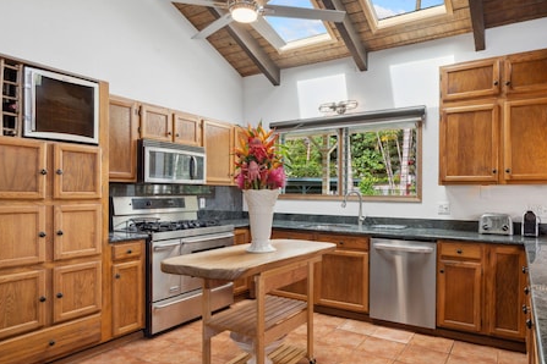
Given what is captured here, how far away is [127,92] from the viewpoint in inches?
154

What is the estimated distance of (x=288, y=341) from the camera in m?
3.14

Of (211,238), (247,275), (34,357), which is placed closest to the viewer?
(247,275)

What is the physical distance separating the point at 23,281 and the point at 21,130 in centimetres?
103

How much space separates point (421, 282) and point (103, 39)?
3770 mm

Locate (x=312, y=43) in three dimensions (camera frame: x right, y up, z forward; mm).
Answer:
(483, 1647, 4379)

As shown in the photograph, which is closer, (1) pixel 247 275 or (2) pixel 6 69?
(1) pixel 247 275

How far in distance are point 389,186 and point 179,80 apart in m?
2.76

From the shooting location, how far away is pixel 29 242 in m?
2.66

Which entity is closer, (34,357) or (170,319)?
(34,357)

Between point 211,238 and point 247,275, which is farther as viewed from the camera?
point 211,238

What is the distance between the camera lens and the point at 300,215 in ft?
15.4

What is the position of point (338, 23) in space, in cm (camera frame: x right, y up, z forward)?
(69, 164, 379)

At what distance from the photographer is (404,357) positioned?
108 inches

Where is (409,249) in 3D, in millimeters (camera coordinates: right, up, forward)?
(1251, -623, 3234)

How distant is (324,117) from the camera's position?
175 inches

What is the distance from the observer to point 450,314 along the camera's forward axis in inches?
120

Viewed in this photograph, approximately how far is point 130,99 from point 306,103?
209cm

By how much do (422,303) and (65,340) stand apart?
9.47 ft

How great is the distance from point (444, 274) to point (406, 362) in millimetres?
855

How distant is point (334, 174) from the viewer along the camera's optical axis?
182 inches

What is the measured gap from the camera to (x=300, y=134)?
4846 millimetres

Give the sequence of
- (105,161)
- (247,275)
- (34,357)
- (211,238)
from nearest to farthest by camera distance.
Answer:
(247,275) → (34,357) → (105,161) → (211,238)
